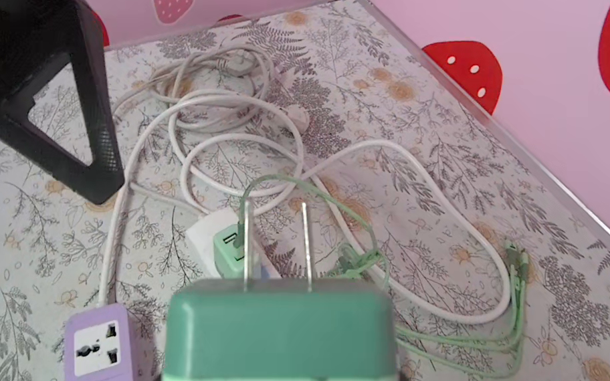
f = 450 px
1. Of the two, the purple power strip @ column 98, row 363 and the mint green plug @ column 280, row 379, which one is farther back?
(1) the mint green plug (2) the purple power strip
(2)
